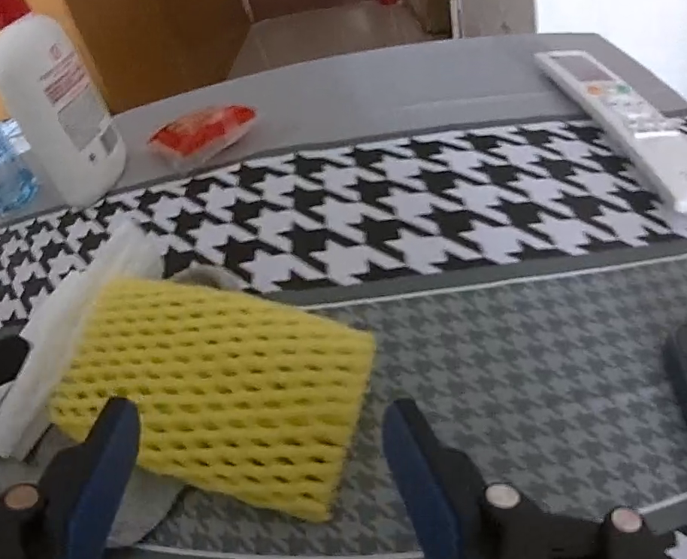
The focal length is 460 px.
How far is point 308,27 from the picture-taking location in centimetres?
291.7

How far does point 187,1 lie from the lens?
1.947m

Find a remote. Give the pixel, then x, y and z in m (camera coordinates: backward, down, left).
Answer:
[635,126], at (-0.221, -0.087, -0.176)

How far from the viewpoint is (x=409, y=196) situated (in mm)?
237

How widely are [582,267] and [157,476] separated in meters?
0.193

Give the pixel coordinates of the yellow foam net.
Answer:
[228,384]

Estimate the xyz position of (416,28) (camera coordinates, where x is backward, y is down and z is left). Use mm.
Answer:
(-2553, -1542, -510)

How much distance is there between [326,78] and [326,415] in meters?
0.306

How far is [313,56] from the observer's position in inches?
97.05

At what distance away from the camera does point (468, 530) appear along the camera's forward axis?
0.234 ft

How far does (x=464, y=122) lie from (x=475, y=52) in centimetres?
13.2

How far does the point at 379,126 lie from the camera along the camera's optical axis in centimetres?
29.3

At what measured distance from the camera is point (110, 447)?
85 mm

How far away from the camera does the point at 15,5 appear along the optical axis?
20.2cm

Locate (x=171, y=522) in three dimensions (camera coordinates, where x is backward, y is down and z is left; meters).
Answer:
(-0.138, 0.086, 0.057)

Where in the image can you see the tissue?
[64, 330]

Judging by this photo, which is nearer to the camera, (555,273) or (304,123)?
(555,273)

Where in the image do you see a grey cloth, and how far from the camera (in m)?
(147, 508), 0.136 m

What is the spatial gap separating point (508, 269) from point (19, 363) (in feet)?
0.693

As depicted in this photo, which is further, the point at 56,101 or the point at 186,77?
the point at 186,77

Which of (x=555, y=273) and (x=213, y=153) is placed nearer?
(x=555, y=273)
